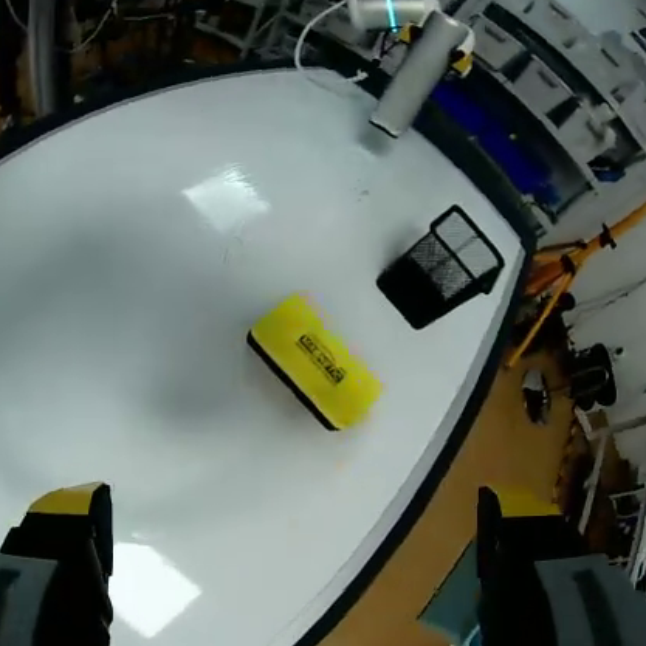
### Judging by the image, how wide do you think the yellow eraser located at (309, 357) is? Round it.
About 0.05 meters

### How long would the yellow eraser located at (309, 357) be if I held it up to a ruler? Round it.
About 0.11 meters

### Estimate depth: the yellow eraser located at (309, 357). Round it.
About 0.25 meters

